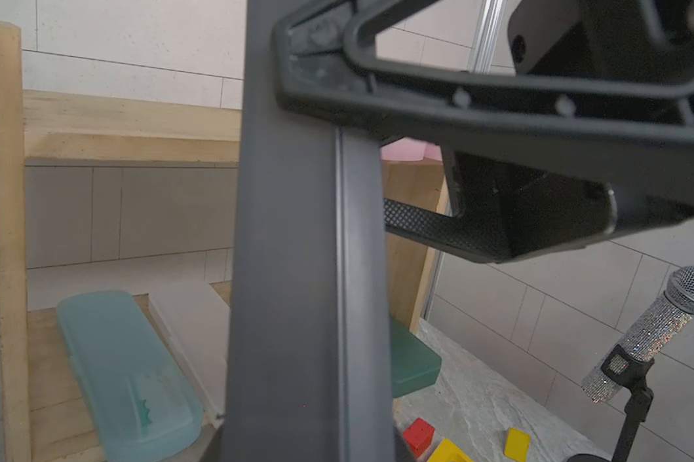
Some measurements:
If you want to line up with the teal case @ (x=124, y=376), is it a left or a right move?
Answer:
Left.
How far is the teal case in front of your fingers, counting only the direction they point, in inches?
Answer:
7.6 inches.
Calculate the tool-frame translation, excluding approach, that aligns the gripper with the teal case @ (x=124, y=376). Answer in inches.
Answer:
Left by 6.0 inches, down by 7.8 inches.
